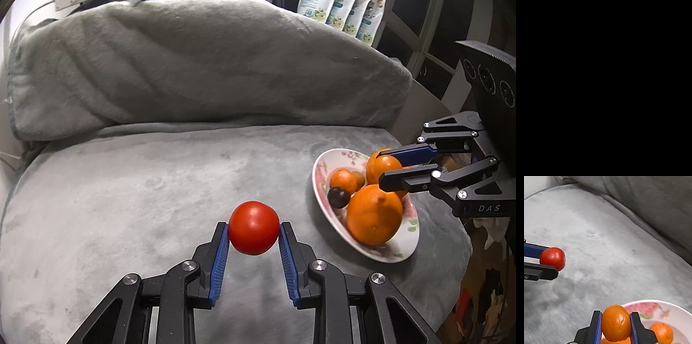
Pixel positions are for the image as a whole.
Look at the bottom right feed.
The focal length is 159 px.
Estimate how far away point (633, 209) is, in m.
0.33
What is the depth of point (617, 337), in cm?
10.7
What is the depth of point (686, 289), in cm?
25.0
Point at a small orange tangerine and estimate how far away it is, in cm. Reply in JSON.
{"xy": [616, 326], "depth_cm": 10.7}
